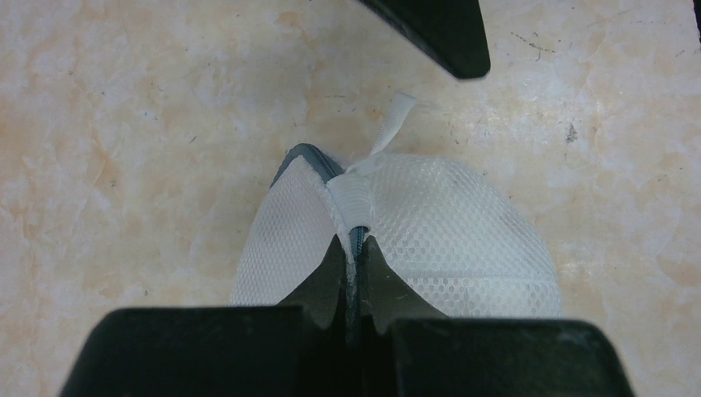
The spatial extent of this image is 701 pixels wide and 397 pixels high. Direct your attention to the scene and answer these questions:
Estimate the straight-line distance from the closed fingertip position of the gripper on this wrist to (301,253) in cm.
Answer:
4.6

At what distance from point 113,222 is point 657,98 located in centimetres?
41.3

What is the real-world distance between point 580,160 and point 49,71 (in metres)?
0.468

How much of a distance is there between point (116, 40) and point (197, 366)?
400 mm

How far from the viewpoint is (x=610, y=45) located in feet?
0.764

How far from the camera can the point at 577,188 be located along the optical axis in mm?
225

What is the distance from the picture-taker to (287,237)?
0.197 meters

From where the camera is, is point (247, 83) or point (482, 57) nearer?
point (482, 57)

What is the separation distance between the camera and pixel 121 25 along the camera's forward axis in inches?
13.02

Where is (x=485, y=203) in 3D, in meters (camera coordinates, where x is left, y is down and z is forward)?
(-0.064, 0.002, 0.176)

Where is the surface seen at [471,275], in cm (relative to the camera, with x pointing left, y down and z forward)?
(-5.1, 3.4, 15.7)

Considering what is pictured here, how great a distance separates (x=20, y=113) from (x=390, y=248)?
402 millimetres

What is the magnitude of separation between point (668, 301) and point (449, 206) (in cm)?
15.4

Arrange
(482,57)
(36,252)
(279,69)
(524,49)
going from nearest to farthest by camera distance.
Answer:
(482,57), (524,49), (279,69), (36,252)

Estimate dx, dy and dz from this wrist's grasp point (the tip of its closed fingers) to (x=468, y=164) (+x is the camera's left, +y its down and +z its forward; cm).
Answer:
(-7.6, -4.3, 9.4)

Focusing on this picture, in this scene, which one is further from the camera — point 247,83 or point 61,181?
point 61,181

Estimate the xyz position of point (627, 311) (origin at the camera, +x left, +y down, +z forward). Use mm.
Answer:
(-162, 67, 210)

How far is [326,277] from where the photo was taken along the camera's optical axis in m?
0.098

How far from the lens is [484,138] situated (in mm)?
243

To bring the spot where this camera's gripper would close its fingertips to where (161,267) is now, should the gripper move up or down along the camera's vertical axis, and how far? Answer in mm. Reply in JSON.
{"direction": "down", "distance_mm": 36}

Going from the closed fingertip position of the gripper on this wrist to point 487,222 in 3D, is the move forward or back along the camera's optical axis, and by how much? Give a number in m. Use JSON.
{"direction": "forward", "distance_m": 0.019}

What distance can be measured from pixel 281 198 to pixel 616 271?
206 millimetres

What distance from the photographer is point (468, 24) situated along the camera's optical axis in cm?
11.0

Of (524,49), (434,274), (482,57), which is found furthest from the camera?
(524,49)

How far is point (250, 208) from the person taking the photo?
274mm

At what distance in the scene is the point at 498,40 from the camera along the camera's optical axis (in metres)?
0.250

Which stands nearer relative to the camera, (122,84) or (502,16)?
(502,16)
